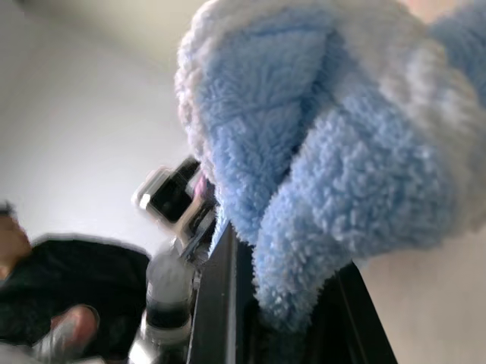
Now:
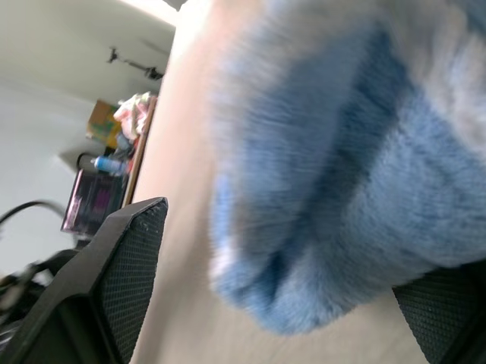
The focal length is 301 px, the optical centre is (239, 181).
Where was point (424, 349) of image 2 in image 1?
on the gripper
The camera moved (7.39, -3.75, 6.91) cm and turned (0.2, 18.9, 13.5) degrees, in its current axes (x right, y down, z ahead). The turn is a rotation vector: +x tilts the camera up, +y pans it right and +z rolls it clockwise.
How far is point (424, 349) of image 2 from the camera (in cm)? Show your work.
In image 1: it moves with the camera, so can't triangulate
Depth ~ 6.8 cm
